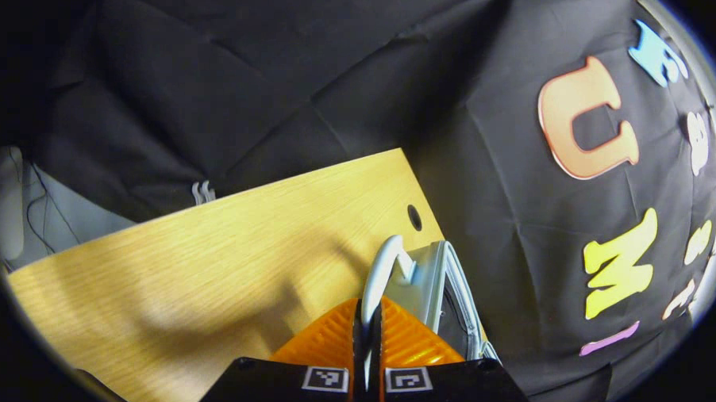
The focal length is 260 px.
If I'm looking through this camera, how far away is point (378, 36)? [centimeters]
Roughly 41.8 centimeters from the viewpoint.
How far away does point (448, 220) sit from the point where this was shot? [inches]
Looks like 21.8 inches.
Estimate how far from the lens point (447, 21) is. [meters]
Close to 0.384 meters.
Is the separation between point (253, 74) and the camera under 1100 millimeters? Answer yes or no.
Yes.
